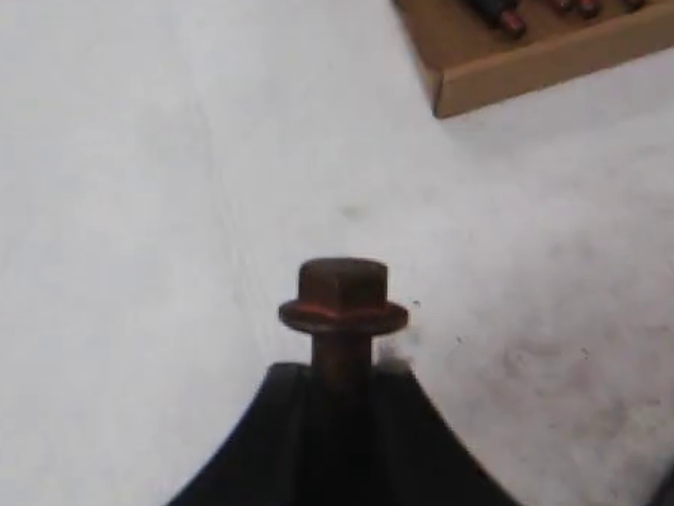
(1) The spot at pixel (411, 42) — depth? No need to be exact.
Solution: 33 cm
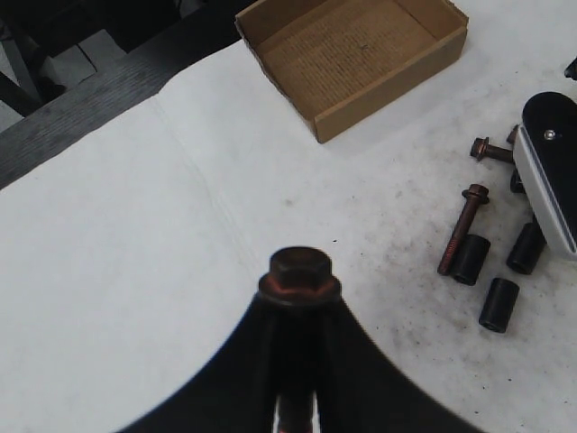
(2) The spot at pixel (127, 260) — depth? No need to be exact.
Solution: 40 cm
